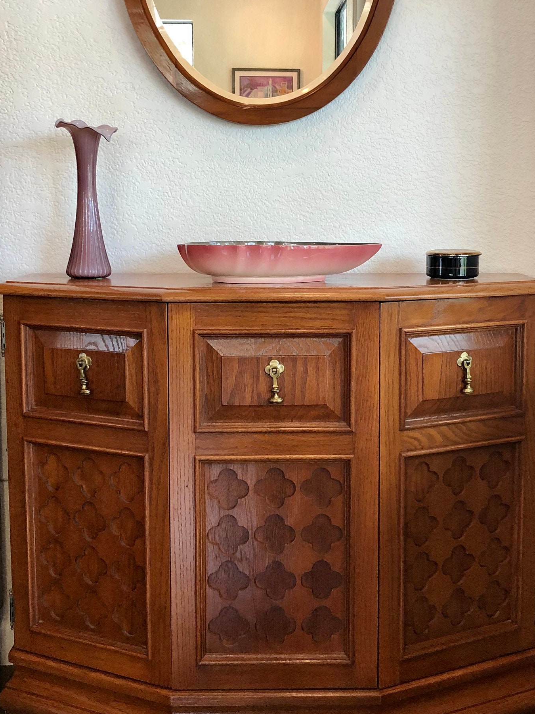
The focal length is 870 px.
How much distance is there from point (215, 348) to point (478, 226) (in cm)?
84

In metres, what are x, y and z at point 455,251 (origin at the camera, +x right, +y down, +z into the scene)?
(0.46, -0.26, 2.07)

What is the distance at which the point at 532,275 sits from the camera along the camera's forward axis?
222 cm

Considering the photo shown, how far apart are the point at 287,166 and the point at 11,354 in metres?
0.82

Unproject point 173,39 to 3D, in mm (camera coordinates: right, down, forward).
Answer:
(-233, -787, 2113)

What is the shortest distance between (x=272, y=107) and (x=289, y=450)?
876mm

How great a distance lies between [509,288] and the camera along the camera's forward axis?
73.8 inches

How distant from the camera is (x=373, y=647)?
1.88 metres

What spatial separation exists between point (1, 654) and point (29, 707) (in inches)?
11.6

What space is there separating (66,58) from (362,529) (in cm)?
135

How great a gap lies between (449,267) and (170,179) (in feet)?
2.47

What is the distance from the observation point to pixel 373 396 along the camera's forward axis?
1.81 meters

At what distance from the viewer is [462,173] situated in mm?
2199

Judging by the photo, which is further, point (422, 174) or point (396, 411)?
point (422, 174)

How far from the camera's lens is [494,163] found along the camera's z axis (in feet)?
7.19

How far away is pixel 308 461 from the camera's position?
1.84m

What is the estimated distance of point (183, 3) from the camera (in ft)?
6.89

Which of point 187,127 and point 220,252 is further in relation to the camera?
point 187,127

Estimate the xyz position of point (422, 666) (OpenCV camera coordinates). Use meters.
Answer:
(0.34, 0.67, 1.93)

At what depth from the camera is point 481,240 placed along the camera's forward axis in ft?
7.30

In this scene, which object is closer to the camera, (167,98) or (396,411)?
(396,411)
